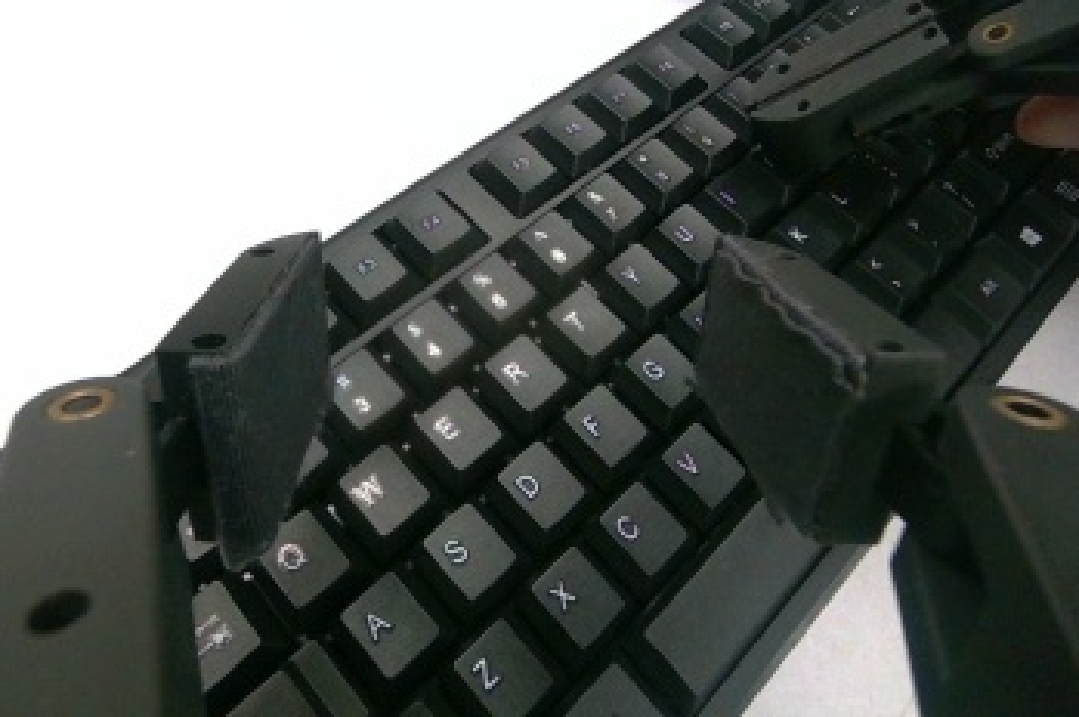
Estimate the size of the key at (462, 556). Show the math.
Actual size ≈ 1.6 cm
Endpoints: (439, 529), (497, 597)
Apparent size = √((497 - 439)² + (597 - 529)²) = 89 px
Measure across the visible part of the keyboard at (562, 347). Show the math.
Actual size ≈ 12.8 cm
Endpoints: (379, 207), (848, 566)
Apparent size = √((848 - 379)² + (566 - 207)²) = 591 px
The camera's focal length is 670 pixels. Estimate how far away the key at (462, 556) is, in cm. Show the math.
Depth = focal length · actual size / apparent size = 670 · 1.6 / 89 = 12.0 cm
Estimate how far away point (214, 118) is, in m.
0.191
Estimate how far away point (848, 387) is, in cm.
7.1
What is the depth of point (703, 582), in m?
0.127
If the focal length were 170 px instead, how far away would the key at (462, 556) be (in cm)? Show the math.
Depth = focal length · actual size / apparent size = 170 · 1.6 / 89 = 3.1 cm
